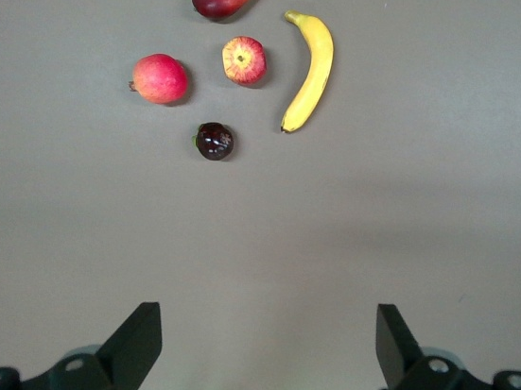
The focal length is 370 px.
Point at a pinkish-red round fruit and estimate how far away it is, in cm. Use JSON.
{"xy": [159, 76], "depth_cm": 53.6}
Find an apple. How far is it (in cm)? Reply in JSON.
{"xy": [245, 66], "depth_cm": 54.2}
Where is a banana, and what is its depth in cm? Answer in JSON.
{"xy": [317, 34], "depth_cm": 55.9}
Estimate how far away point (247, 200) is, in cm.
63.6
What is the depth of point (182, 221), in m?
0.641
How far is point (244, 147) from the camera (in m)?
0.623
